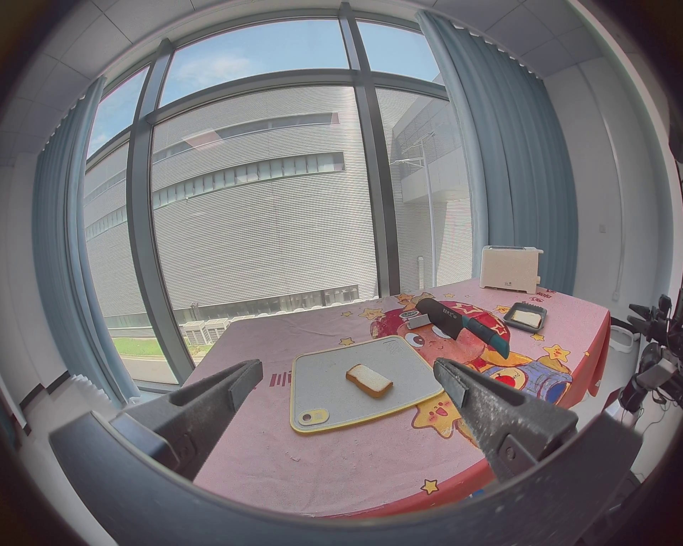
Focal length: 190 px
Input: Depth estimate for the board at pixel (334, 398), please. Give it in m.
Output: 0.271 m
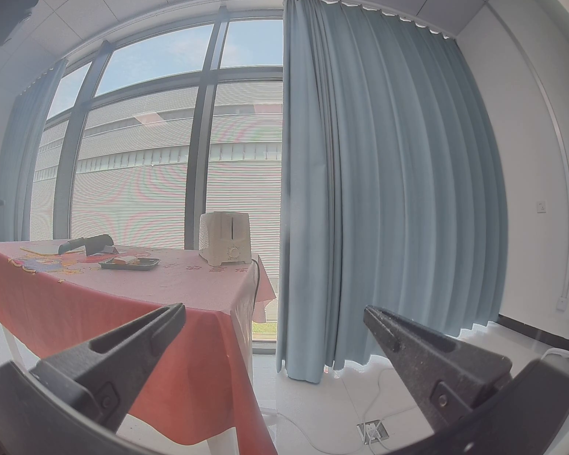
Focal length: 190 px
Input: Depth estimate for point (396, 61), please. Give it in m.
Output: 0.995 m
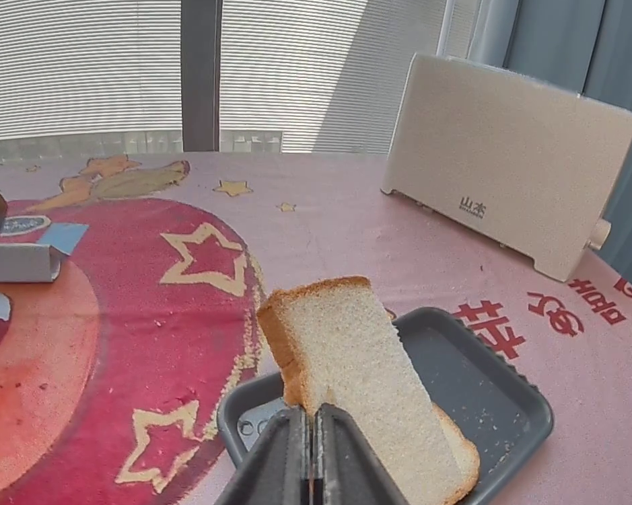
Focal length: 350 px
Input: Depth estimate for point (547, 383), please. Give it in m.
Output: 0.198 m
